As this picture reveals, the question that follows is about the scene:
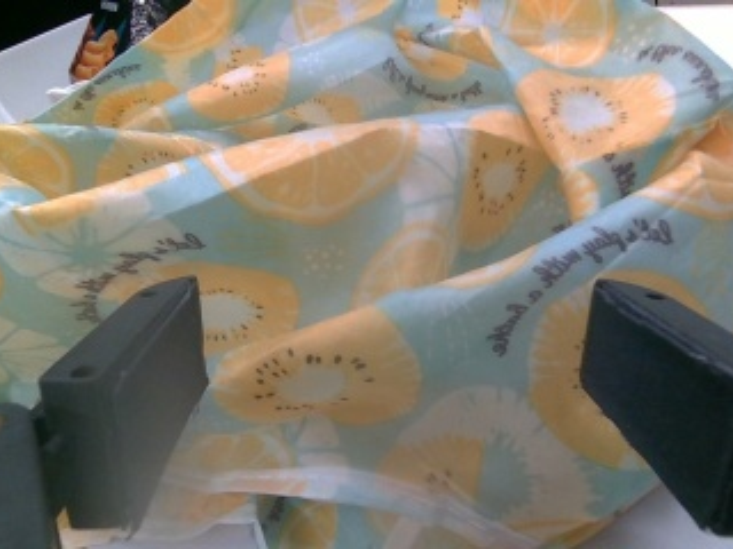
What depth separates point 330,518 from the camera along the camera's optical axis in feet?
0.51

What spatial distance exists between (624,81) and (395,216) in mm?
87

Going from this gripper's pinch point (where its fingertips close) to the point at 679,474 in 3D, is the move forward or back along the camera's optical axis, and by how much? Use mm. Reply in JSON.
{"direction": "back", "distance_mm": 35}

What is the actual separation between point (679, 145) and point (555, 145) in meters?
0.03

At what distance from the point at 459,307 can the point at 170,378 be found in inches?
2.57

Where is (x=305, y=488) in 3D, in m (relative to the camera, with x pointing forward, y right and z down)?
(0.147, -0.018, 0.064)

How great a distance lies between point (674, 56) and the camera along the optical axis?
0.15 m

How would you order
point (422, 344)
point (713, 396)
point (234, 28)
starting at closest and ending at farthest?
point (713, 396) < point (422, 344) < point (234, 28)

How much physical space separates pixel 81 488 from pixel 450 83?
211mm

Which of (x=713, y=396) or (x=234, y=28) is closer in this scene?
(x=713, y=396)

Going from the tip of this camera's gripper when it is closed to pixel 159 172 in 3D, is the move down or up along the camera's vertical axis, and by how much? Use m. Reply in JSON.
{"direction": "up", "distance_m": 0.033}

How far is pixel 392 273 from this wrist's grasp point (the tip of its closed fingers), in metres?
0.03

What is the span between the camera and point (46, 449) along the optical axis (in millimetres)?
62

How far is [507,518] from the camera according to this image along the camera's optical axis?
136mm

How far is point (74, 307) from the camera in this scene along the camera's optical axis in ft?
0.44

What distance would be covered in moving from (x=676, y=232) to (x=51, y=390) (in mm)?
135

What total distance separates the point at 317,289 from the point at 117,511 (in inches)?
3.32

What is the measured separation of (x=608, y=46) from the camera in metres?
0.17

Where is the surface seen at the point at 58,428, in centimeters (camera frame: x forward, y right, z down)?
(6.5, -4.1, 2.1)

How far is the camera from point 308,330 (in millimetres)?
123

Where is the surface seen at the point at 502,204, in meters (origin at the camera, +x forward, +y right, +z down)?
(0.157, 0.042, -0.022)

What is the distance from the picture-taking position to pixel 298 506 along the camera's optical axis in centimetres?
16.2

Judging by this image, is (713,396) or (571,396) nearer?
(713,396)

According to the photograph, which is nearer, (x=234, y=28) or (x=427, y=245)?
(x=427, y=245)

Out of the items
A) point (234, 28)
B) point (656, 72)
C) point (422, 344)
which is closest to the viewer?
point (422, 344)

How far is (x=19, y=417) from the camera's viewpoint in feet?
0.21

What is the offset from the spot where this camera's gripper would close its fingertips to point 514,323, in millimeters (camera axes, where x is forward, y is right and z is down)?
(7, 31, 5)
